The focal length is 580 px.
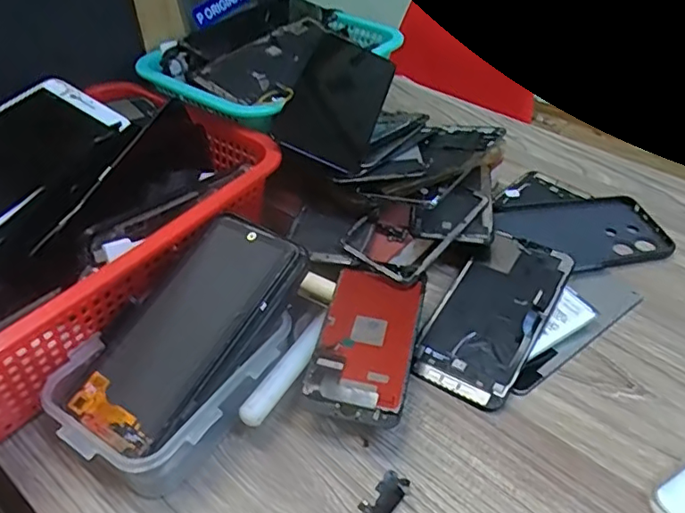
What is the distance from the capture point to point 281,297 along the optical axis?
35.8cm

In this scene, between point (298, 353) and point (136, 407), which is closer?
point (136, 407)

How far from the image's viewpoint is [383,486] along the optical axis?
34.1cm

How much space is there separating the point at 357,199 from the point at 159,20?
25.5 cm

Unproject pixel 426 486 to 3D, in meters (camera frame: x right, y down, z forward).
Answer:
(0.050, 0.137, 0.342)

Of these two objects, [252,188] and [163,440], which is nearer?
[163,440]

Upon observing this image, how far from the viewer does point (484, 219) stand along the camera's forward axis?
1.546 ft

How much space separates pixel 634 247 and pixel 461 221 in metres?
0.163

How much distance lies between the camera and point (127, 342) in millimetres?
354

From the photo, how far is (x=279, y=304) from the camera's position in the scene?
1.181 ft

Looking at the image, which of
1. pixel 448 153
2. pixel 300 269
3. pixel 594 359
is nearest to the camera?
pixel 300 269

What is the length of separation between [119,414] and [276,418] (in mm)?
99

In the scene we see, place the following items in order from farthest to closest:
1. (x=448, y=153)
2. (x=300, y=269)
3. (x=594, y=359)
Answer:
(x=448, y=153) → (x=594, y=359) → (x=300, y=269)

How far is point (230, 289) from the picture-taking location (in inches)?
13.86

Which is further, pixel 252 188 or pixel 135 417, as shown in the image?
pixel 252 188

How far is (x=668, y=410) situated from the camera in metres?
0.378

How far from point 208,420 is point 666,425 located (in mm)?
289

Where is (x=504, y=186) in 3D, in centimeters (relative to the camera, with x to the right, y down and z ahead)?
(15.9, -6.8, 56.4)

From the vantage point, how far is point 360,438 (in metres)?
0.365

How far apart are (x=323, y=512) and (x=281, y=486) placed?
0.030m

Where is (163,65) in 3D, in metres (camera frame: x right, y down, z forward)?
(-0.160, -0.170, 0.516)

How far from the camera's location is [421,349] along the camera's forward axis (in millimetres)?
412

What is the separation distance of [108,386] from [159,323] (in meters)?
0.046
